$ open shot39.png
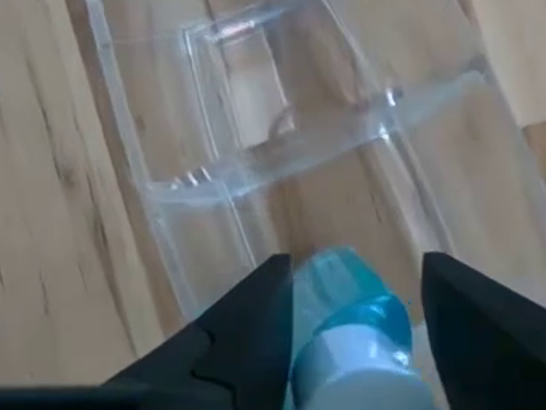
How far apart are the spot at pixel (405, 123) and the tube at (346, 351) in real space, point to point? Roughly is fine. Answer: distance from the spot at pixel (405, 123) to the tube at (346, 351) is roughly 11 centimeters
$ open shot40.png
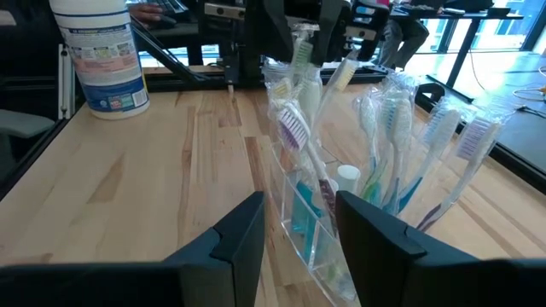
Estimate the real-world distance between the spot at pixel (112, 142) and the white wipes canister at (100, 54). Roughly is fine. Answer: The spot at pixel (112, 142) and the white wipes canister at (100, 54) sit about 14 centimeters from each other.
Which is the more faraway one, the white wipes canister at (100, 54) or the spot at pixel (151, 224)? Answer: Of the white wipes canister at (100, 54) and the spot at pixel (151, 224), the camera is farther from the white wipes canister at (100, 54).
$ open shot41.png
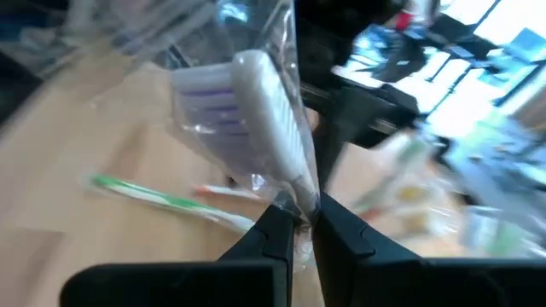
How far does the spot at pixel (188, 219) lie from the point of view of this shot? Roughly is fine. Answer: The image puts the spot at pixel (188, 219) at a depth of 30 centimeters.
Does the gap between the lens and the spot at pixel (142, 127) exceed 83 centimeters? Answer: No.
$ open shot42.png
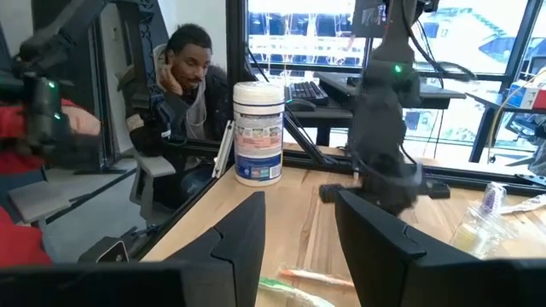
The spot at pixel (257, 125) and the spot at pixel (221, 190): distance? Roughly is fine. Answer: The direct distance between the spot at pixel (257, 125) and the spot at pixel (221, 190) works out to 16 centimeters.
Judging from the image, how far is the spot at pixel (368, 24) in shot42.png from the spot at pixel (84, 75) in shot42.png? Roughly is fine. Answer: Measured in 3D, the distance from the spot at pixel (368, 24) in shot42.png to the spot at pixel (84, 75) in shot42.png is 231 centimeters.
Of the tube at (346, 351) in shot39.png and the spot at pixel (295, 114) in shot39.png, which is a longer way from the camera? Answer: Ranking the tube at (346, 351) in shot39.png and the spot at pixel (295, 114) in shot39.png by depth, the farther comes out as the spot at pixel (295, 114) in shot39.png.
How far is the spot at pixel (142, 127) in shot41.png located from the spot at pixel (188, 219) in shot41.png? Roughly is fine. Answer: The real-world distance between the spot at pixel (142, 127) in shot41.png and the spot at pixel (188, 219) in shot41.png is approximately 15 centimeters.
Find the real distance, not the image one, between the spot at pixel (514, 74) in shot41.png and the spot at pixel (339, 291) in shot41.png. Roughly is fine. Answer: Between the spot at pixel (514, 74) in shot41.png and the spot at pixel (339, 291) in shot41.png, the distance is 477 centimeters.
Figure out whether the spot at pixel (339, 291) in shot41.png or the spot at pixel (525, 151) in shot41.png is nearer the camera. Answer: Depth-wise, of the spot at pixel (525, 151) in shot41.png and the spot at pixel (339, 291) in shot41.png, the nearer is the spot at pixel (339, 291) in shot41.png.
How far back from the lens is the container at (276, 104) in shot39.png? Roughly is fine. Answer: The container at (276, 104) in shot39.png sits 17 centimeters from the camera.
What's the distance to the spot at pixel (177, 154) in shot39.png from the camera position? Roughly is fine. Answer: The image puts the spot at pixel (177, 154) in shot39.png at a depth of 18 centimeters.
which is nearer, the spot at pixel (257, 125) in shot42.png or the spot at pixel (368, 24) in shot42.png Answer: Depth-wise, of the spot at pixel (257, 125) in shot42.png and the spot at pixel (368, 24) in shot42.png, the nearer is the spot at pixel (257, 125) in shot42.png.
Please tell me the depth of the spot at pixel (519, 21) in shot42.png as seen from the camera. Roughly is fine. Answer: The spot at pixel (519, 21) in shot42.png has a depth from the camera of 292 centimeters.
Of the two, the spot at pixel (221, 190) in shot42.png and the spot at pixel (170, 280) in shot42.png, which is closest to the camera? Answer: When the spot at pixel (221, 190) in shot42.png and the spot at pixel (170, 280) in shot42.png are compared by distance to the camera, the closer is the spot at pixel (170, 280) in shot42.png.
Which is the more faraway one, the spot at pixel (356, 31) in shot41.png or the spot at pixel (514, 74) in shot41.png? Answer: Of the pair the spot at pixel (356, 31) in shot41.png and the spot at pixel (514, 74) in shot41.png, the one farther out is the spot at pixel (514, 74) in shot41.png.
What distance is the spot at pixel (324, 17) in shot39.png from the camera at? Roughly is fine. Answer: The scene depth at the spot at pixel (324, 17) in shot39.png is 17 centimeters.
